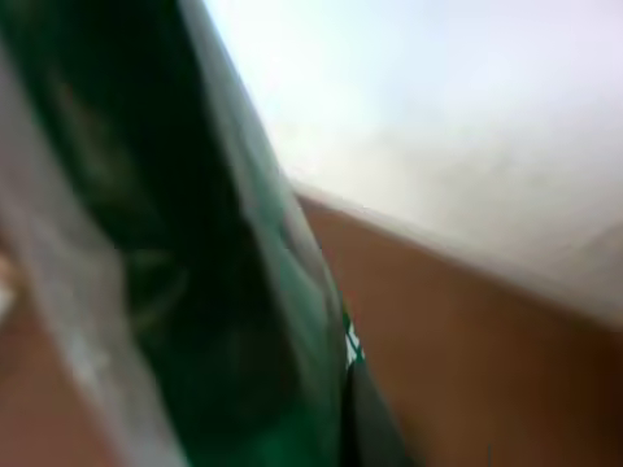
For the surface at (522, 121) versus the surface at (457, 235), closer to the camera is the surface at (522, 121).
The estimated distance from the surface at (400, 274) to the surface at (457, 235) is 96 mm.
The picture puts the surface at (545, 270) at a depth of 599 mm.
The surface at (445, 348) sits 539 mm from the camera.
A string stretched from the surface at (597, 223) to the surface at (522, 121) would measure 194 mm.
The surface at (597, 223) appears at a camera distance of 501 mm.
